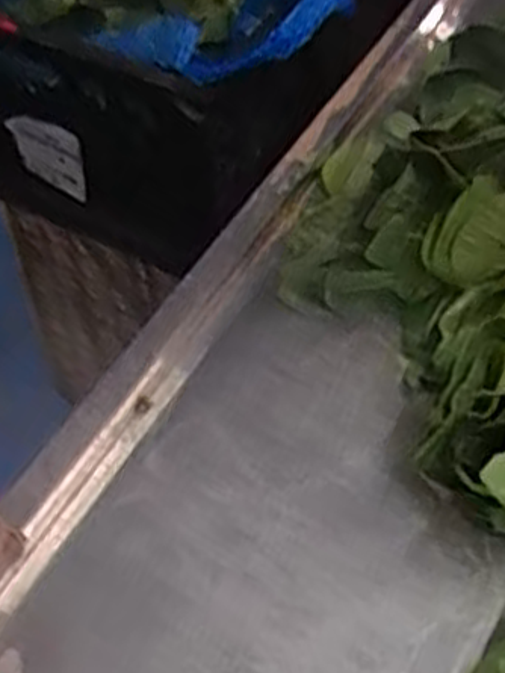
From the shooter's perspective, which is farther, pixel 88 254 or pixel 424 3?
pixel 88 254

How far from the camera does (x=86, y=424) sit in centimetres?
51.9

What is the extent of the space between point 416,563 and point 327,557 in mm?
40

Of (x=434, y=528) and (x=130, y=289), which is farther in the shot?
(x=130, y=289)

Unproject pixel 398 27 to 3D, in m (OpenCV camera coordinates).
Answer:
(0.097, -0.204, 0.678)

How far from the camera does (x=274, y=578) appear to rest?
488 mm

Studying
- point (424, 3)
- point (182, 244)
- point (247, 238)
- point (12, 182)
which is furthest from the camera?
point (12, 182)

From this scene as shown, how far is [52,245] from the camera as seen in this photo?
123.1cm

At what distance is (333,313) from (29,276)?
799mm

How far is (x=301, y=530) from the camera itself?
0.500 m

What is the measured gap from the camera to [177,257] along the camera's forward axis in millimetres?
859

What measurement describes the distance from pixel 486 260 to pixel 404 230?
48 mm

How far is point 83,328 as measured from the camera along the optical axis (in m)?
1.312

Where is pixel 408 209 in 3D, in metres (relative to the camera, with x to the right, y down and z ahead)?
(0.078, -0.063, 0.518)

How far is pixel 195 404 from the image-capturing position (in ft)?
1.779

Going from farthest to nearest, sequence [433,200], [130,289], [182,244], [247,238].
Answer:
[130,289] → [182,244] → [247,238] → [433,200]

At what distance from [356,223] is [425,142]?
0.180 feet

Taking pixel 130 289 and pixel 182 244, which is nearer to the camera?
pixel 182 244

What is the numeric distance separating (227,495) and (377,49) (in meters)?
0.333

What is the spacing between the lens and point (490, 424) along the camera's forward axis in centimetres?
47.1

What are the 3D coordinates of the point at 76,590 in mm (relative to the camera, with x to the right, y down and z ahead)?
(-79, 113, 484)

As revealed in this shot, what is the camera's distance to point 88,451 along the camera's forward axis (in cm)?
51.6

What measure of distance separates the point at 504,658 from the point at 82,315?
3.088ft
